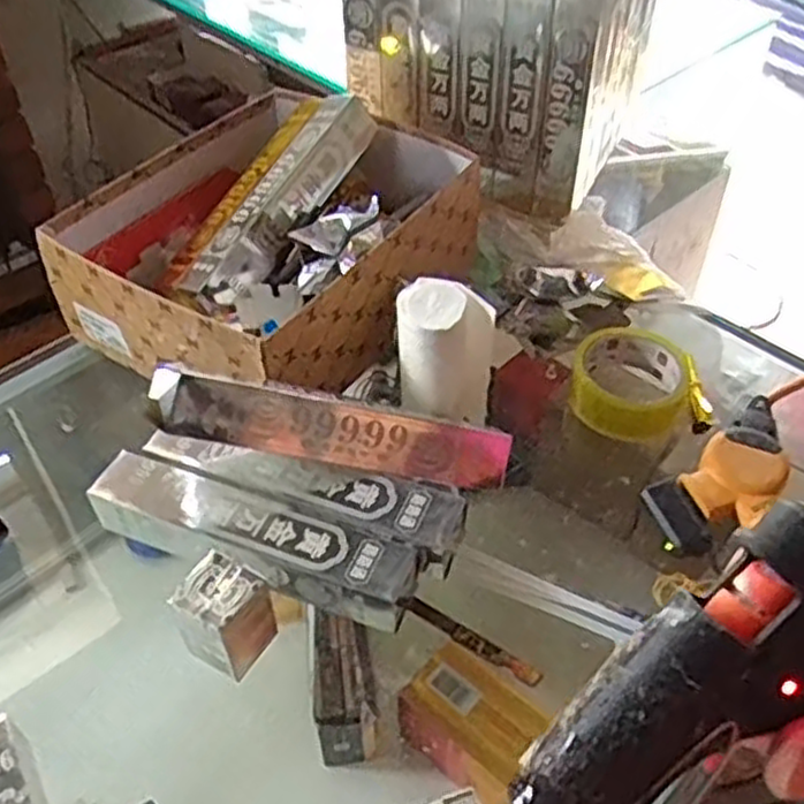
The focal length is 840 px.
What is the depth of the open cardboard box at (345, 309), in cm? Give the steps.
Opposite edges: (36, 242), (475, 242)
True size ≈ 37.8 cm
Size in pixels = 475 - 36 = 439 px
Distance = focal length * true size / size in pixels = 840 * 37.8 / 439 = 72.3 cm
